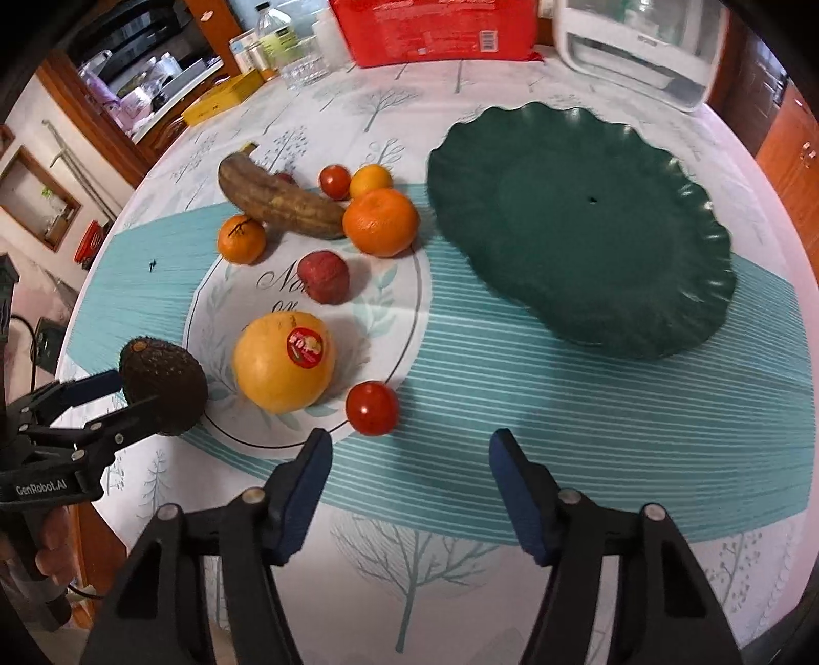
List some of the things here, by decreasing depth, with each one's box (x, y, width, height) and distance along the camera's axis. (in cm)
red cherry tomato: [319, 164, 32, 37], 20.8 cm
yellow round fruit: [349, 164, 44, 35], 19.2 cm
brown banana: [218, 143, 126, 96], 18.0 cm
green scalloped plate: [427, 103, 310, 256], 17.7 cm
red cherry tomato: [346, 381, 54, 55], 14.4 cm
yellow round fruit: [233, 312, 102, 102], 13.5 cm

